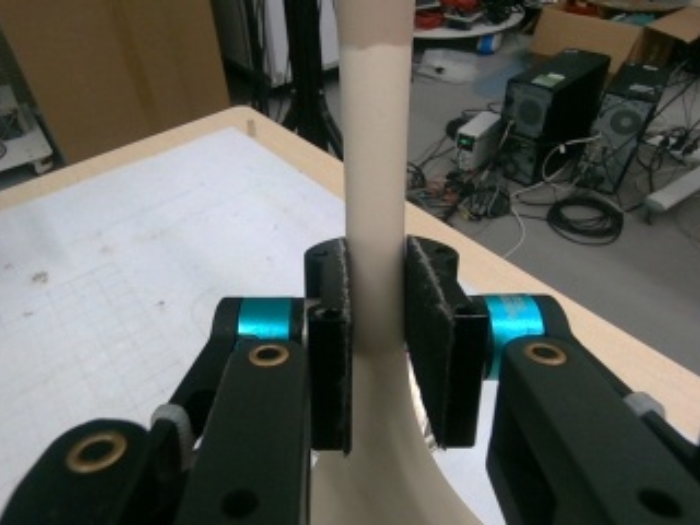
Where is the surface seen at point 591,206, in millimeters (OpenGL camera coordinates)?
(799, 185, -1608)

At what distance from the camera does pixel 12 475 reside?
0.341m

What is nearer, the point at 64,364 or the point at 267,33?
the point at 64,364

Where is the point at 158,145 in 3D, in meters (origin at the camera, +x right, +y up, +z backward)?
(-0.303, 0.186, -0.738)

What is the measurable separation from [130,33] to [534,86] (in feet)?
4.781

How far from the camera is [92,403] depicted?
0.385m

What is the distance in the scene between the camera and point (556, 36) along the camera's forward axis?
2.322 m

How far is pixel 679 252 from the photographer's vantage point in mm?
1445

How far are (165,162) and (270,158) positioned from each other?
15.6 centimetres

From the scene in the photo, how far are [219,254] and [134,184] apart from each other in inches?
8.48

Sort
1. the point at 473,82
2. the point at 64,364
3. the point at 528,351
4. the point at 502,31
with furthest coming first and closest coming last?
1. the point at 502,31
2. the point at 473,82
3. the point at 64,364
4. the point at 528,351

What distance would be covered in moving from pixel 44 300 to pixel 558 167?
165.2 cm

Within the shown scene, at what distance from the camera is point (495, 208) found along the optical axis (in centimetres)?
163.2

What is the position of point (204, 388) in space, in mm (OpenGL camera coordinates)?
(-22, -19, -71)

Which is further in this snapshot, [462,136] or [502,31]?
[502,31]

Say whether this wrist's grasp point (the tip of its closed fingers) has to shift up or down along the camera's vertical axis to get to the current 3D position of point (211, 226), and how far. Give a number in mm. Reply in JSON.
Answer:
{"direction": "up", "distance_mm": 50}

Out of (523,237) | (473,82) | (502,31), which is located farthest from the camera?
(502,31)

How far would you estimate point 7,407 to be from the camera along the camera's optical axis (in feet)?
1.260

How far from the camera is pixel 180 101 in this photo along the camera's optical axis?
197.3 centimetres

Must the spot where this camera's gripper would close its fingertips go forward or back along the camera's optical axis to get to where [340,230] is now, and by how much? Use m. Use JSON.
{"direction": "forward", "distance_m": 0.433}

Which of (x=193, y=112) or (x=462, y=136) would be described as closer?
(x=462, y=136)

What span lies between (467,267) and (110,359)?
35.6cm

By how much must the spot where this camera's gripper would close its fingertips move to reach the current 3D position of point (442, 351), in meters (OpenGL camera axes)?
(0.012, -0.008, 0.033)

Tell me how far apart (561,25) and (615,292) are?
5.098 ft

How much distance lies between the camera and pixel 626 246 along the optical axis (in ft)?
4.840

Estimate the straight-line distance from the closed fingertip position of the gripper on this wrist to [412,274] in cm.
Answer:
1.5

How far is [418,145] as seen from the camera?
6.557 ft
